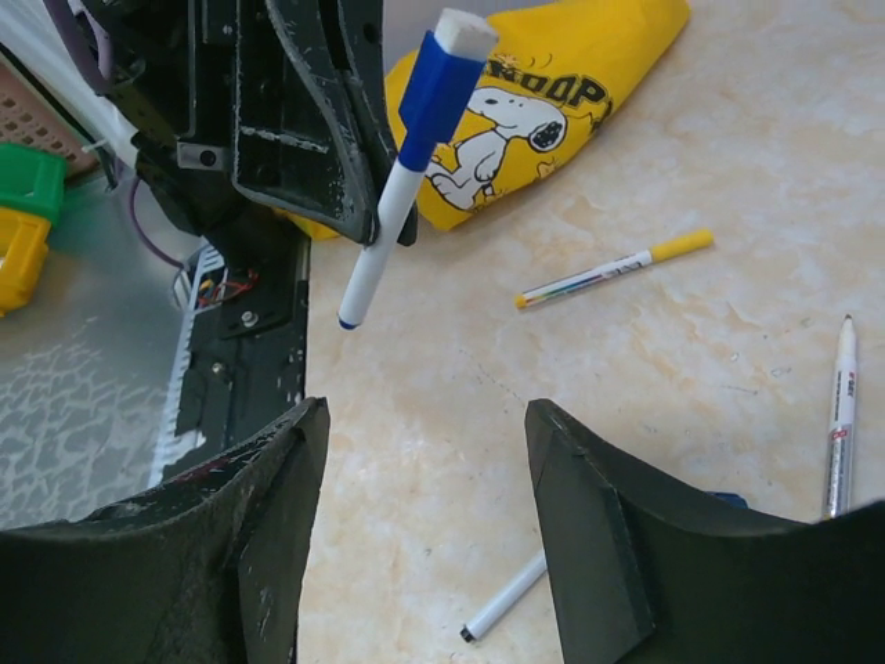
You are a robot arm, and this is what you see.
The white pen at pixel (837,501) appears at a camera distance of 26.0 centimeters.
The side offset from the fingertips to the white pen at pixel (837,501) works out to 19.6 centimeters to the right.
